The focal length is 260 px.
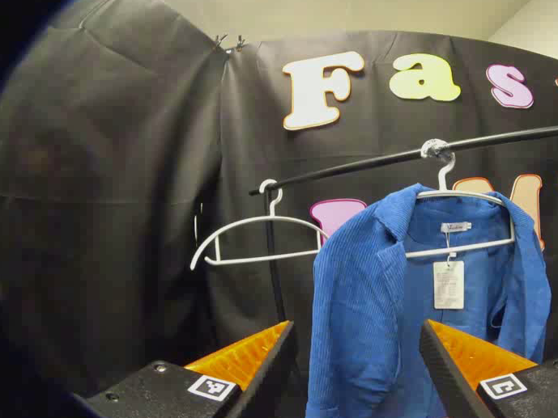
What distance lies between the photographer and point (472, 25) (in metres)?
0.960

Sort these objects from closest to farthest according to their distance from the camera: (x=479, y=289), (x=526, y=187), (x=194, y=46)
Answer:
(x=479, y=289) → (x=526, y=187) → (x=194, y=46)

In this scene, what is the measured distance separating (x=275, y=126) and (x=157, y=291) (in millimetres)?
625

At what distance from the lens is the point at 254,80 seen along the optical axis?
818mm

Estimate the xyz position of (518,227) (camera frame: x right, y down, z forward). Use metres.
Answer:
(0.339, 0.033, 0.254)

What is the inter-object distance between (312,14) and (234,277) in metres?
1.432

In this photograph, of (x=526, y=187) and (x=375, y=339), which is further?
(x=526, y=187)

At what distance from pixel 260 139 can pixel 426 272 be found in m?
0.640

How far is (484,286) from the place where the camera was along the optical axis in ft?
0.980

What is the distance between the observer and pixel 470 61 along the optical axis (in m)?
0.566

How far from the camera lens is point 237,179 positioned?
0.786 meters

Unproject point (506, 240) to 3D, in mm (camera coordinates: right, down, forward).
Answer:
(344, 59, 282)

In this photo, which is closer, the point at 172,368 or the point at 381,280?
the point at 172,368

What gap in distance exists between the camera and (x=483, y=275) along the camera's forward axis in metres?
0.300

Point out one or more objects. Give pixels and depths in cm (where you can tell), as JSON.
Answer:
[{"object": "paper tag", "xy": [449, 284], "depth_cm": 31.5}, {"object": "white hanger", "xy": [475, 196]}, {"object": "blue corduroy shirt", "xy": [399, 308], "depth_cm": 23.3}, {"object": "black rail", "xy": [488, 141], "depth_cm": 26.2}]

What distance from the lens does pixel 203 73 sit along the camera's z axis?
0.772 meters

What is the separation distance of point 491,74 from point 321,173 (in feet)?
2.470

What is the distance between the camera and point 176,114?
665 millimetres
